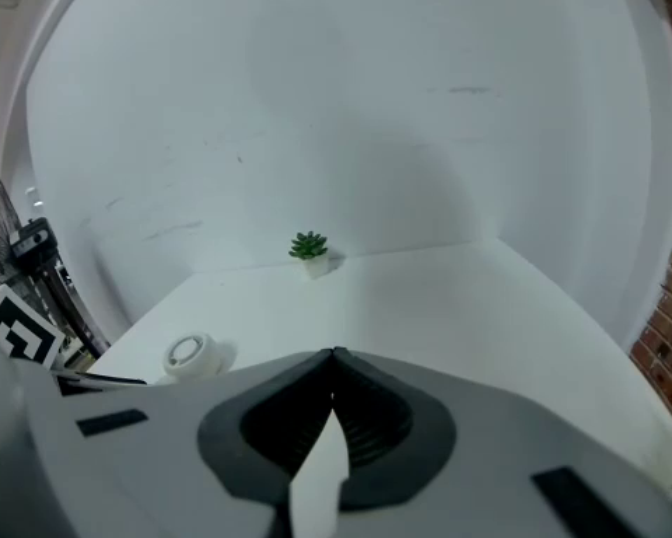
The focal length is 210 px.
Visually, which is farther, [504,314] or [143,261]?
[143,261]

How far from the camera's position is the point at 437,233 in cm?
40.1

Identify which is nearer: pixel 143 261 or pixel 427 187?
pixel 427 187

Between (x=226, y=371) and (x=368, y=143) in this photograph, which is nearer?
(x=226, y=371)

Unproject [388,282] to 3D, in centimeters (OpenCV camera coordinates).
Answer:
(8.8, 2.3, 34.9)

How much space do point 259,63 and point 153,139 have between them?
33.3 cm

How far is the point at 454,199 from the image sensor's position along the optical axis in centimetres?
36.4

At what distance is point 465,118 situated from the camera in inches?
11.38

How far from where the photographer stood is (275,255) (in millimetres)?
476

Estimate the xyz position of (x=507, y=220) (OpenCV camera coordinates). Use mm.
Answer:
(360, -94, 363)

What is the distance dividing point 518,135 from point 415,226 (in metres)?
0.281

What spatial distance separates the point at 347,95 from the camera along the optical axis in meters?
0.302

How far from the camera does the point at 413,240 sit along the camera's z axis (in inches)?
16.33

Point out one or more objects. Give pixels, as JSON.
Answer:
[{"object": "fan", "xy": [185, 356]}]

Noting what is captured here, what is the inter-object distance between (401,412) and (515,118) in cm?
49.9

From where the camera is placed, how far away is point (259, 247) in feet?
1.549

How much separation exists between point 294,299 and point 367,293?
124 millimetres

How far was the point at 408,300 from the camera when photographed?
0.987 feet
